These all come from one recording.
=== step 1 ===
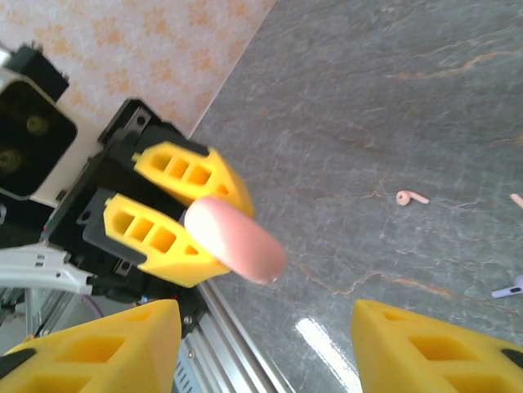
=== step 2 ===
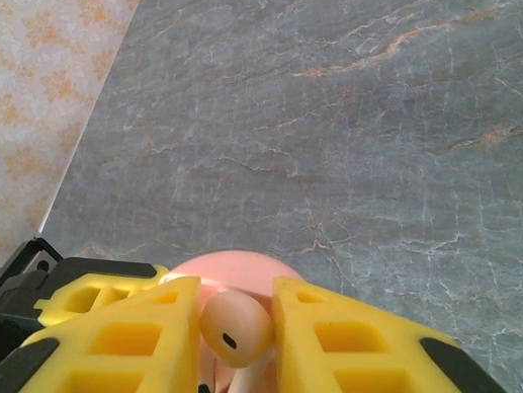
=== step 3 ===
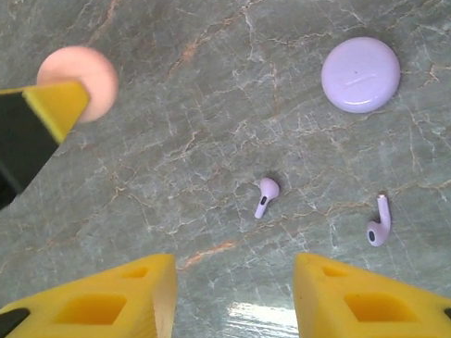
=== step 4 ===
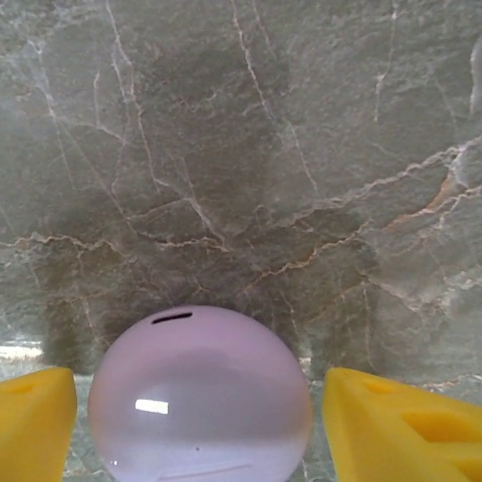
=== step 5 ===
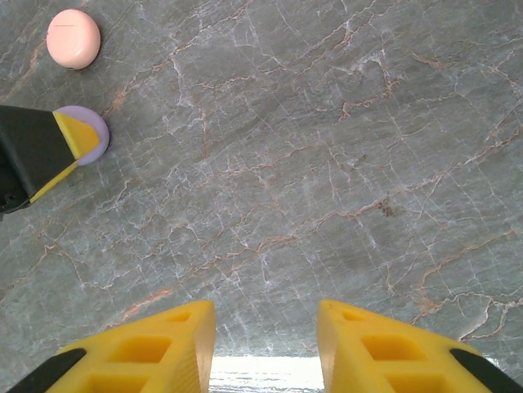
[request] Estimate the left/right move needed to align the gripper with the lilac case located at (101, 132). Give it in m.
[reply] left: 0.135
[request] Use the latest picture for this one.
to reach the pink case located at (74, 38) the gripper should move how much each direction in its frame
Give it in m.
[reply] left: 0.162, up: 0.073, forward: 0.231
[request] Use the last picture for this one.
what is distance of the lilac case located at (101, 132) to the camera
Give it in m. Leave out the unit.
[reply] 0.262
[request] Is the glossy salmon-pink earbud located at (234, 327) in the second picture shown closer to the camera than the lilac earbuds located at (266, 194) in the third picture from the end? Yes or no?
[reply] Yes.
